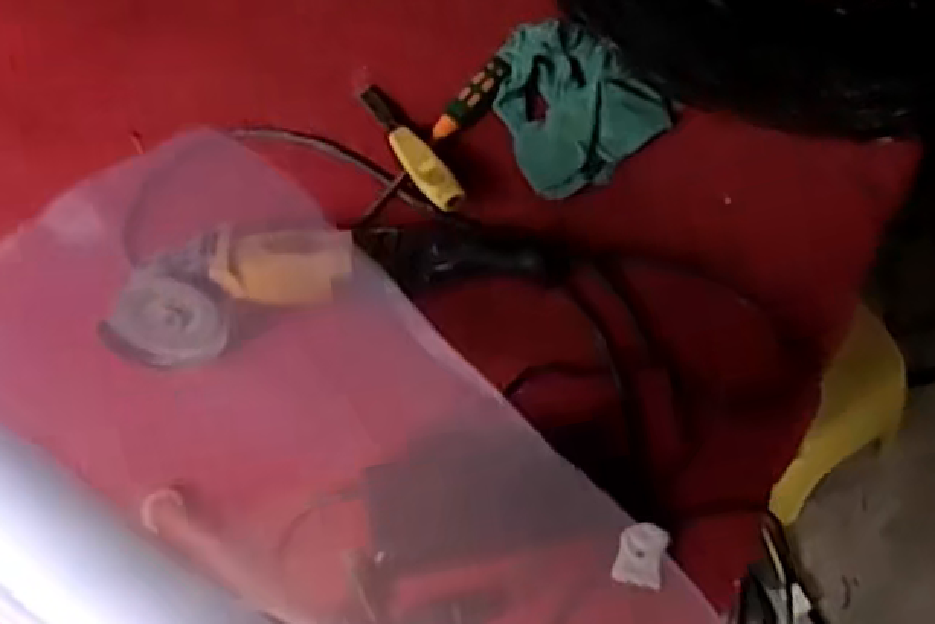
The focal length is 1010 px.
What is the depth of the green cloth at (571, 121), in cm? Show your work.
Opposite edges: (513, 31), (623, 164)
True span ≈ 16.1 cm
Span in pixels = sqrt((623 - 513)^2 + (164 - 31)^2) = 173 px
Distance from the camera = focal length * true span / span in pixels = 1010 * 16.1 / 173 = 94.0 cm
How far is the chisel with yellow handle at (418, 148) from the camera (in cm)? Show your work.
Opposite edges: (362, 88), (455, 209)
True span ≈ 14.1 cm
Span in pixels = sqrt((455 - 362)^2 + (209 - 88)^2) = 153 px
Distance from the camera = focal length * true span / span in pixels = 1010 * 14.1 / 153 = 93.1 cm
